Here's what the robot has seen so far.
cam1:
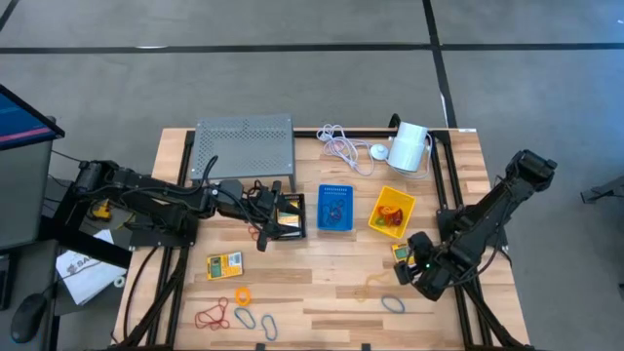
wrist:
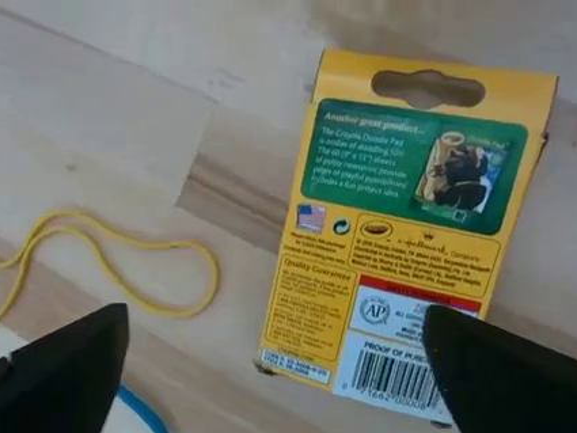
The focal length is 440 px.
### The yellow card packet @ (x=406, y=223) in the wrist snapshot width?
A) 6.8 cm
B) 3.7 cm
A

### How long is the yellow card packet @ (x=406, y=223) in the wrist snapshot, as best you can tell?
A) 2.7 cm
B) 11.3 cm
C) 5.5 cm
B

